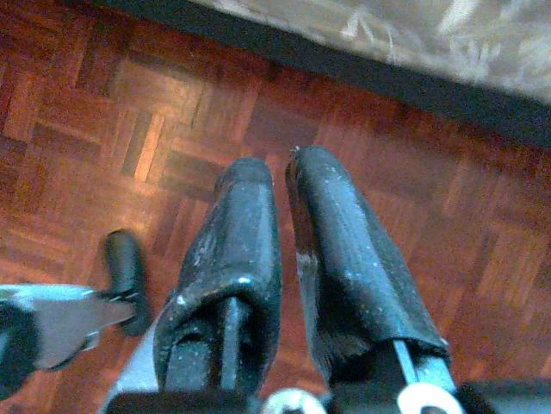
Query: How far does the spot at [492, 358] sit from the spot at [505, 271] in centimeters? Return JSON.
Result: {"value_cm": 18.2}
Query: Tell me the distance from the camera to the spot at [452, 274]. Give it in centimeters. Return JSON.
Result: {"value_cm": 68.4}
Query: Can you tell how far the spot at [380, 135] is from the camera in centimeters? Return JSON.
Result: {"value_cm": 65.3}
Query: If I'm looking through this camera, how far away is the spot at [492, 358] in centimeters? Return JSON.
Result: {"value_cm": 69.7}
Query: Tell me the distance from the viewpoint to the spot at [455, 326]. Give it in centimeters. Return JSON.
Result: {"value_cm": 69.3}
